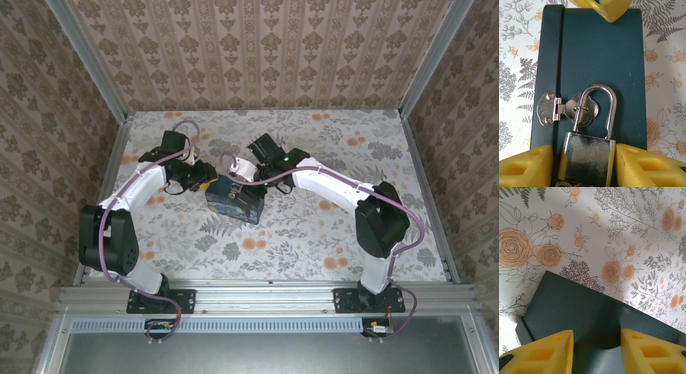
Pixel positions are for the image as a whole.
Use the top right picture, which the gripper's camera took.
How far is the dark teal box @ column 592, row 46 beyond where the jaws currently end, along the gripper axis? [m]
0.044m
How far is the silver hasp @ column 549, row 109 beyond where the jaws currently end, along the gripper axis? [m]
0.016m
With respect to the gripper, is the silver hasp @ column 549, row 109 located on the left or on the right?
Left
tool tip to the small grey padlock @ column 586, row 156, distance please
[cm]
1.0cm
